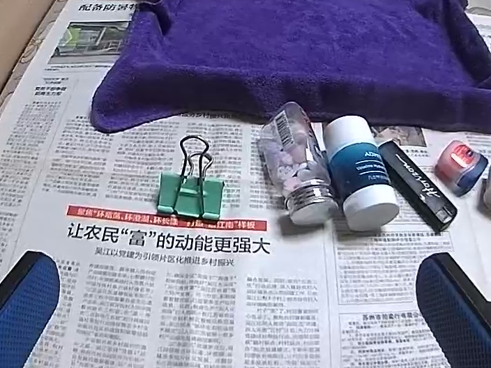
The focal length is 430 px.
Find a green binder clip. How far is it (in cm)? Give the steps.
Pixel: (189, 195)
Opposite edges: (160, 173), (221, 180)
Size in pixels = sqrt((221 - 160)**2 + (180 - 173)**2) = 61 px
True size ~ 4.2 cm
Distance = focal length * true size / size in pixels = 430 * 4.2 / 61 = 29.6 cm
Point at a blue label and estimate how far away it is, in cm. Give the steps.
Pixel: (356, 166)
Opposite edges: (332, 177), (382, 159)
Size in pixels = sqrt((382 - 332)**2 + (177 - 159)**2) = 53 px
True size ~ 3.5 cm
Distance = focal length * true size / size in pixels = 430 * 3.5 / 53 = 28.4 cm
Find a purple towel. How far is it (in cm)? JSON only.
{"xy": [236, 34], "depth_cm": 40.3}
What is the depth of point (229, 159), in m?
0.308
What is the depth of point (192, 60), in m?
0.376
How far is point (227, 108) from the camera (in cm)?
33.0
